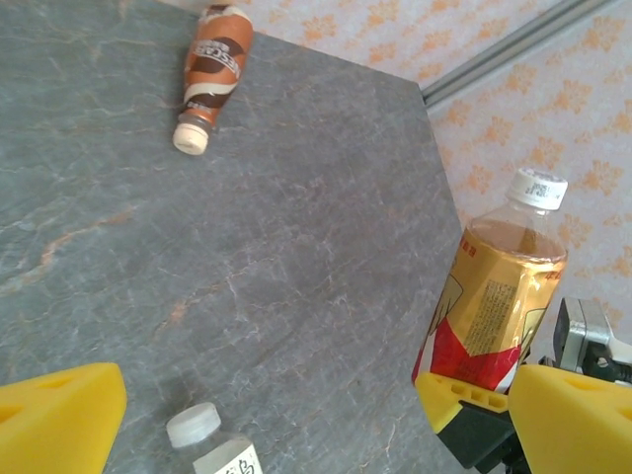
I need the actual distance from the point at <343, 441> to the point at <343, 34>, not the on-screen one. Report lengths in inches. 21.5
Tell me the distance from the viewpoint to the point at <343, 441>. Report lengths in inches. 17.0
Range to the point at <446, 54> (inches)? 27.2
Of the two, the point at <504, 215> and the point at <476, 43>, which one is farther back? point at <476, 43>
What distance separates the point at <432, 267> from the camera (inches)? 24.9
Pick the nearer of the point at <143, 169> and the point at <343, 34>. point at <143, 169>
